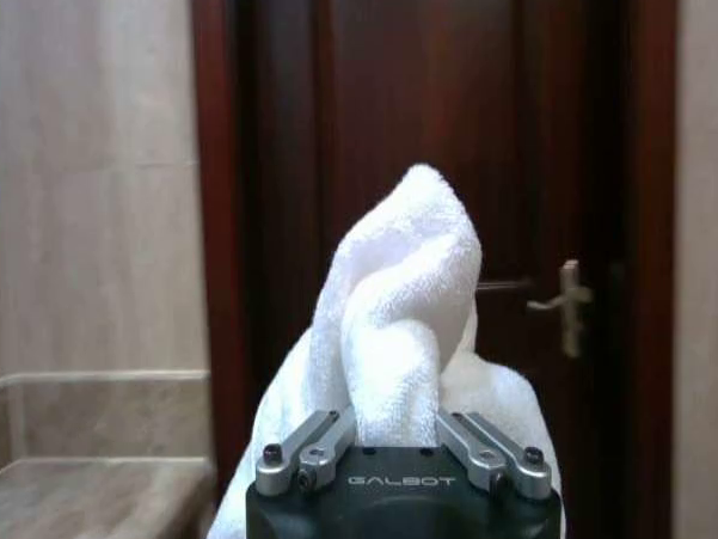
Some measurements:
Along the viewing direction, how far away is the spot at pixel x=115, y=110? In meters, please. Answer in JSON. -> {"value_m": 0.702}
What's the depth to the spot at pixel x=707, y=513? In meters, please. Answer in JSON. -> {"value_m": 0.645}
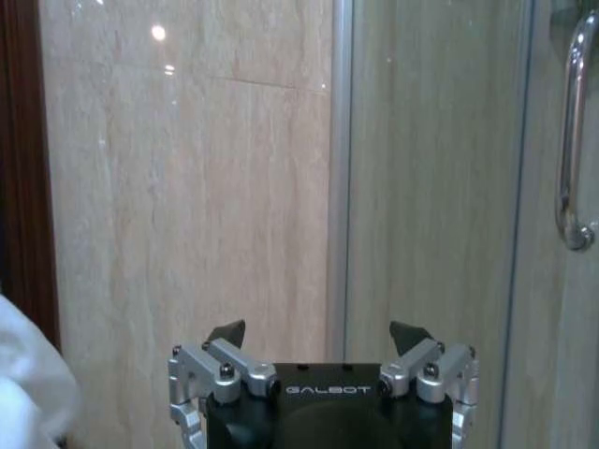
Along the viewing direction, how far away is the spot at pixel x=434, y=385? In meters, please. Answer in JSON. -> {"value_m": 0.120}
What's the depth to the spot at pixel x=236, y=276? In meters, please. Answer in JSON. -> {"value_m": 0.597}
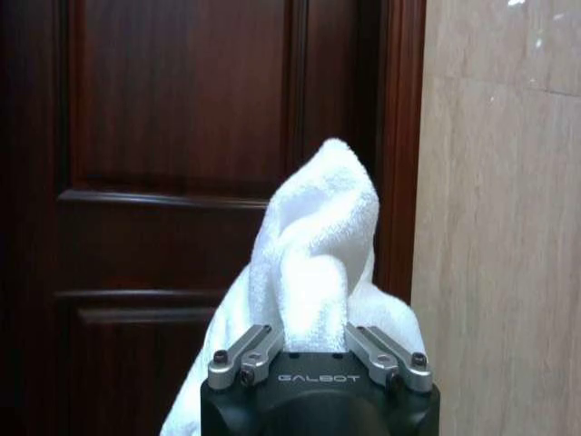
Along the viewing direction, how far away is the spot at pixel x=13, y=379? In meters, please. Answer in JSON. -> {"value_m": 0.493}
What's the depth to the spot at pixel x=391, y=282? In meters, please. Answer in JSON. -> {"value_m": 0.514}
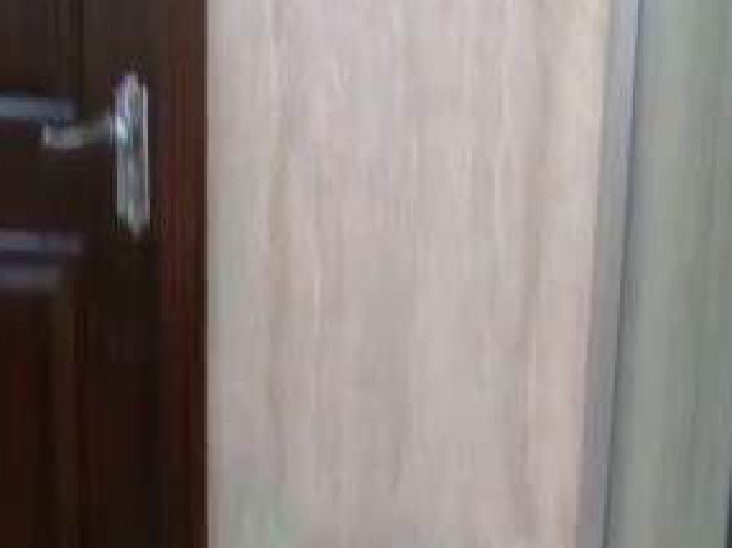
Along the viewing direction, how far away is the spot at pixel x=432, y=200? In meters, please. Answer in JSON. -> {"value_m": 1.038}
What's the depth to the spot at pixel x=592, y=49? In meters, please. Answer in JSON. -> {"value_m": 1.024}
